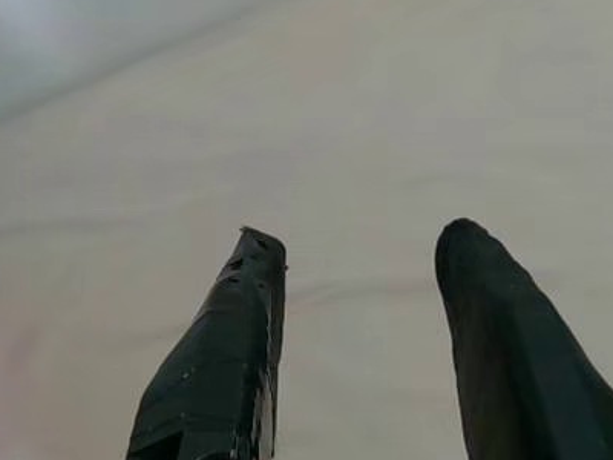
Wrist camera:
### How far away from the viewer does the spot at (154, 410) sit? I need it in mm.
68 millimetres

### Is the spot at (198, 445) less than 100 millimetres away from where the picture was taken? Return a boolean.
True

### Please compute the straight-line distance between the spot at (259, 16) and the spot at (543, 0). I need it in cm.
39.9 centimetres

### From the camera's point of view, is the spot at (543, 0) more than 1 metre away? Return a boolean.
False

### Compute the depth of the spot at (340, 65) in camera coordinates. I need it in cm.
78.8 centimetres

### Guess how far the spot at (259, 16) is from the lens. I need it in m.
0.879 metres

